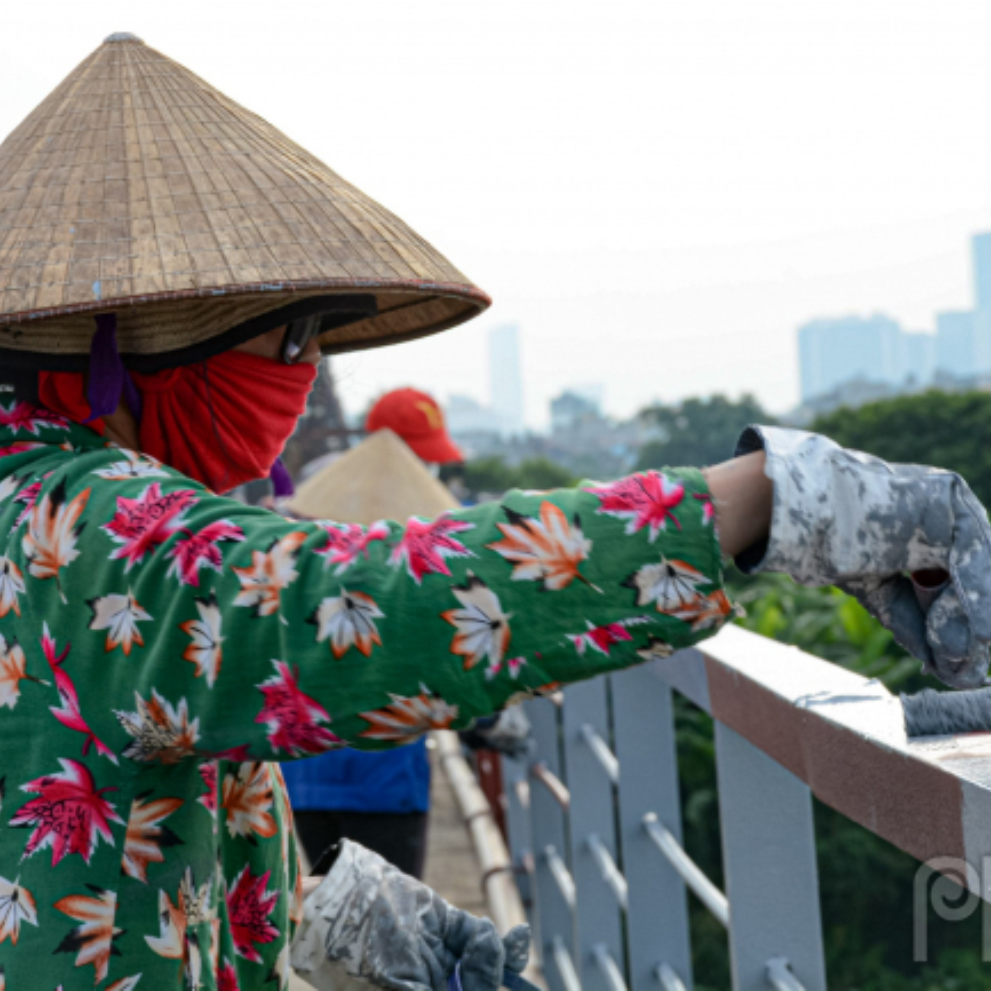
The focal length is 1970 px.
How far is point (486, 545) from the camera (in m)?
1.043
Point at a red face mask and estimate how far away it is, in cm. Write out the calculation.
Position in the image: (207, 413)
Edge pixels: (44, 403), (298, 417)
Apparent size = √((298 − 44)² + (417 − 403)²) = 254 px
True size ≈ 16.9 cm
Distance = focal length × true size / apparent size = 1970 × 16.9 / 254 = 131.1 cm
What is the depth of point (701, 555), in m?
1.043
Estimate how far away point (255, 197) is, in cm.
125.5
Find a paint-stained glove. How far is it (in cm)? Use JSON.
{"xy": [886, 545], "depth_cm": 105.6}
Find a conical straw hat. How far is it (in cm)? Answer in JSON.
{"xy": [140, 234], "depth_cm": 121.9}
